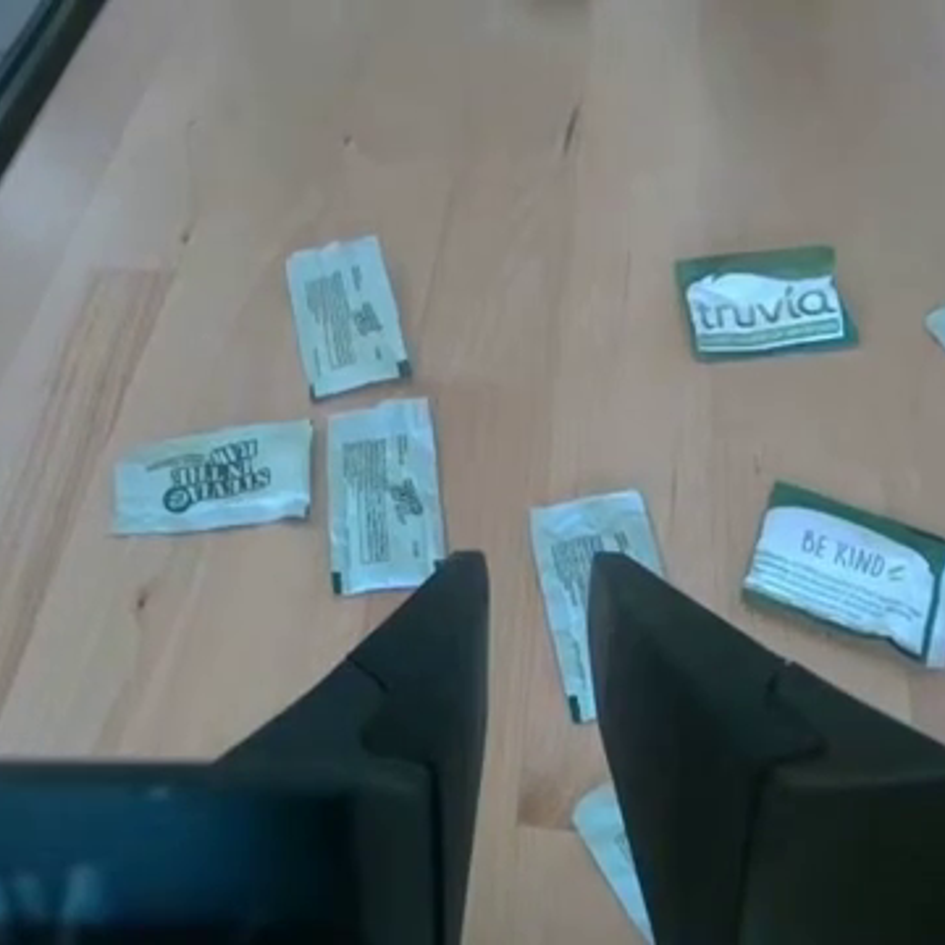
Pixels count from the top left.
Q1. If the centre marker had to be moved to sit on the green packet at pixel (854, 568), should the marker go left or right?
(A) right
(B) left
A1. A

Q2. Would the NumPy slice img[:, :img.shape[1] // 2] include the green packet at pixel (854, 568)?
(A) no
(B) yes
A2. A

